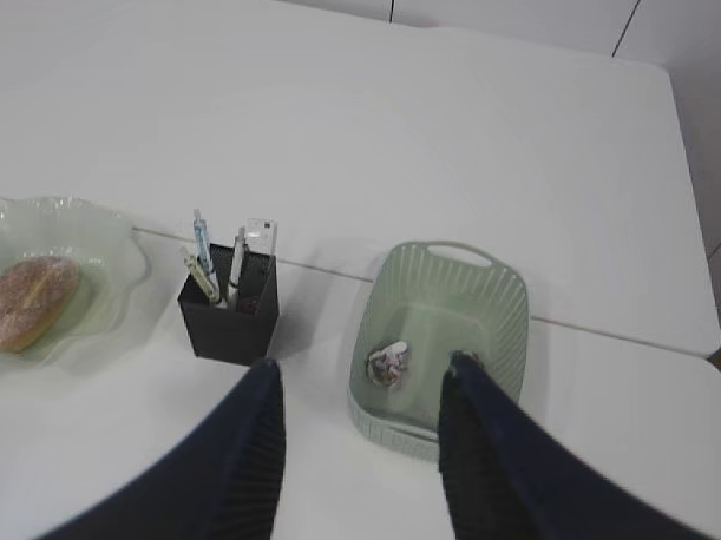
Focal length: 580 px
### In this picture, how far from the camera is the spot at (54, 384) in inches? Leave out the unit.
23.0

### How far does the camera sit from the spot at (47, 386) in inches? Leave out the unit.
22.9

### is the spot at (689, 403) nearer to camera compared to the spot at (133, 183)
yes

